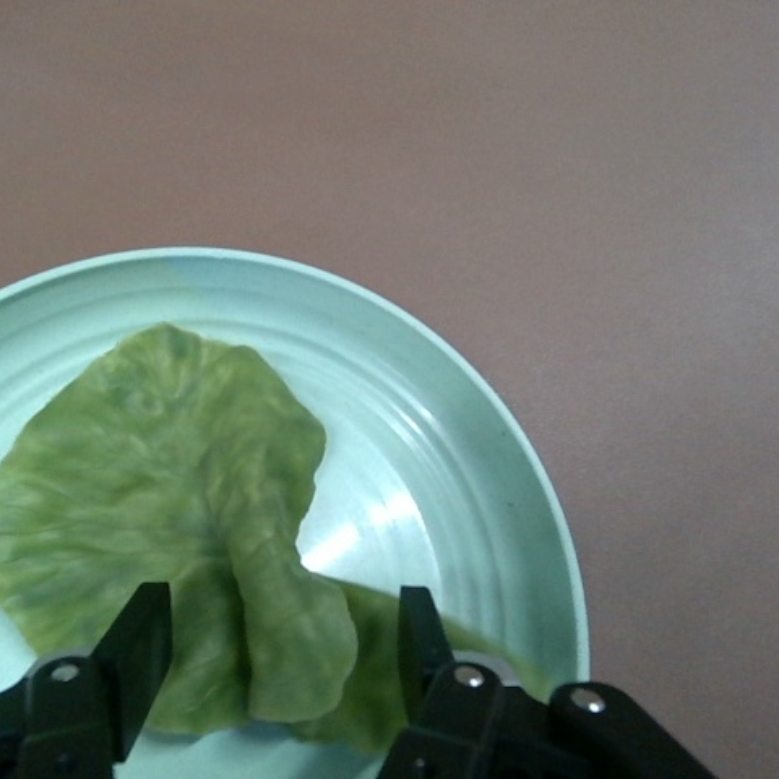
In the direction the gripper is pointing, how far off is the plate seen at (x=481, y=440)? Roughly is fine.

0.01m

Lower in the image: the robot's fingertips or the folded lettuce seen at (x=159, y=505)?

The robot's fingertips

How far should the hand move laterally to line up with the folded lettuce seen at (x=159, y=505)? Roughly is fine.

0.03m to the left

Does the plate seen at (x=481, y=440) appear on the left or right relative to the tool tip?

Right

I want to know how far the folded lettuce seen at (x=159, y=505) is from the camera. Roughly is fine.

0.16m

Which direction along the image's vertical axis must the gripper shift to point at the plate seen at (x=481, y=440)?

Up

